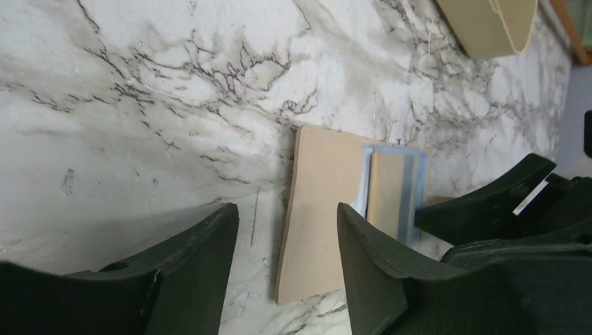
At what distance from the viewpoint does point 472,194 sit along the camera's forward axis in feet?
0.817

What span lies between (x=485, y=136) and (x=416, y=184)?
0.176m

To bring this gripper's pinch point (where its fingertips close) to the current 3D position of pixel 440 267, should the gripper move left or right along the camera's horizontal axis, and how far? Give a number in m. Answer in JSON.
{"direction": "right", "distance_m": 0.042}

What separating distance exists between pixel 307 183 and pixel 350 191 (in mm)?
39

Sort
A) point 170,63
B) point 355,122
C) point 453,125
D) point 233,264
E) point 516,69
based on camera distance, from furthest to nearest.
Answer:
point 516,69, point 453,125, point 355,122, point 233,264, point 170,63

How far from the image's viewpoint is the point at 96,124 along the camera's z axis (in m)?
0.113

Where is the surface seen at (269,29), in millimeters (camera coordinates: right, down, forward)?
(-15, -73, 156)

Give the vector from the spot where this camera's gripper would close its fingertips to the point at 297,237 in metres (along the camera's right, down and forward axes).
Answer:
(0.006, 0.020, 0.028)

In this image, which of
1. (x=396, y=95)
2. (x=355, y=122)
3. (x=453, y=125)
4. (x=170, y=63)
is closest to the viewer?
(x=170, y=63)

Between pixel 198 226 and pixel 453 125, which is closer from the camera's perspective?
pixel 198 226

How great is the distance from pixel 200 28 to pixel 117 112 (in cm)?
5.1

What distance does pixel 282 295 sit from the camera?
17.4cm

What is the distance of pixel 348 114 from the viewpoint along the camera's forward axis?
20.2 cm

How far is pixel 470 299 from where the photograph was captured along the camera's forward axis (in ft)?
0.129

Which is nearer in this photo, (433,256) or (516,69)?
(433,256)

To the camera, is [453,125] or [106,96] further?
[453,125]

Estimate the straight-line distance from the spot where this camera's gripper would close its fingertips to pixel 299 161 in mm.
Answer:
34

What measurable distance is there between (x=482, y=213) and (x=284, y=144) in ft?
0.608

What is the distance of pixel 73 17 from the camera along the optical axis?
10.5 cm

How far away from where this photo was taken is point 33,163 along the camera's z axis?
102 mm

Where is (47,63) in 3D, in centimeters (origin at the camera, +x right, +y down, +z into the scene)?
(-8.6, -3.7, 10.2)

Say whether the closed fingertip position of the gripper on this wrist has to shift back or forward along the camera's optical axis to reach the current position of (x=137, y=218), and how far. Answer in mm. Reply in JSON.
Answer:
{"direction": "back", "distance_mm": 24}

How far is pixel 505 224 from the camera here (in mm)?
256

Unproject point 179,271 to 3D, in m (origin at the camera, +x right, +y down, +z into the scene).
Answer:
(-0.030, 0.025, 0.075)

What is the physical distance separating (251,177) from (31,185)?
0.286 feet

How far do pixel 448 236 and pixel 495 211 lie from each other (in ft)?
0.141

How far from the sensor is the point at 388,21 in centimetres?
22.0
